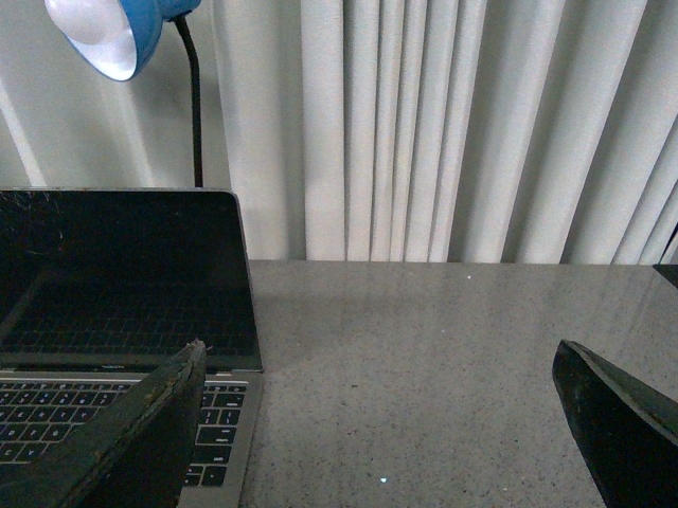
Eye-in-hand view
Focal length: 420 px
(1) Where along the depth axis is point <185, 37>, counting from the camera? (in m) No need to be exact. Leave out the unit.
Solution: 0.43
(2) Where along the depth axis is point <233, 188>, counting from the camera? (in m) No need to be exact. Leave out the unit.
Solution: 0.60
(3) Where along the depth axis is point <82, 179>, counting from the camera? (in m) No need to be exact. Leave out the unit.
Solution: 0.60
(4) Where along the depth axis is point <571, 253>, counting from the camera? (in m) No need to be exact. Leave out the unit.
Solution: 0.66
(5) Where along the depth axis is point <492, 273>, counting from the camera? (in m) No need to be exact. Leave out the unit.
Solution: 0.62
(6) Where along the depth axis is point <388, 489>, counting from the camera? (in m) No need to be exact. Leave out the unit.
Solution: 0.34
